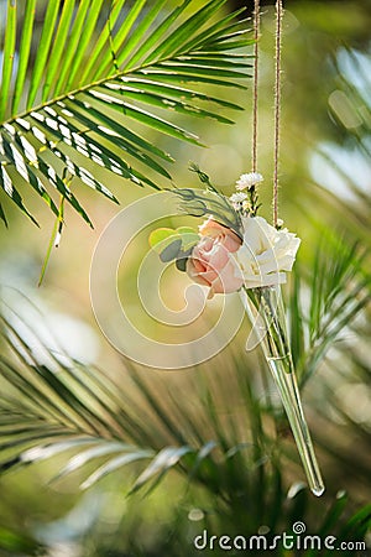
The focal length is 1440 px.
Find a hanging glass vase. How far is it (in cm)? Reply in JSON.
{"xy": [281, 369], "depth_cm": 109.8}
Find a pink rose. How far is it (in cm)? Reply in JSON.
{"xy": [215, 259], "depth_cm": 105.0}
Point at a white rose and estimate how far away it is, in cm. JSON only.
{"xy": [266, 253], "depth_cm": 105.5}
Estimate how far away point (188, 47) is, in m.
1.20
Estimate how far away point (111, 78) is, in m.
1.20
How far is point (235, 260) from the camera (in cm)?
105.6
